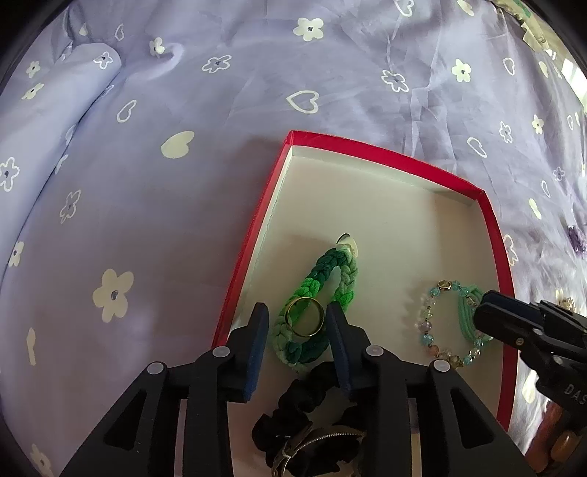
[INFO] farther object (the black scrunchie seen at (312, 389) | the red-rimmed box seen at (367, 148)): The red-rimmed box.
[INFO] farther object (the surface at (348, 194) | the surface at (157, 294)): The surface at (348, 194).
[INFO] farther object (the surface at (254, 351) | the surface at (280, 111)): The surface at (280, 111).
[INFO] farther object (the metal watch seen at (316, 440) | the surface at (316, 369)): The surface at (316, 369).
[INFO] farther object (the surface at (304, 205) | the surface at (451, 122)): The surface at (451, 122).
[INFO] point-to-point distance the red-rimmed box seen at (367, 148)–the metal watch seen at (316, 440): 21.7 centimeters.
